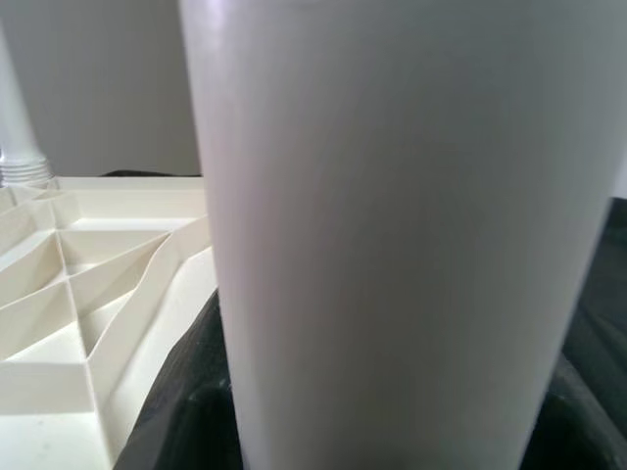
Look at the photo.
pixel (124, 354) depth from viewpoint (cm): 23.9
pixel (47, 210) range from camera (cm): 40.9
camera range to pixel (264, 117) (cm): 4.7
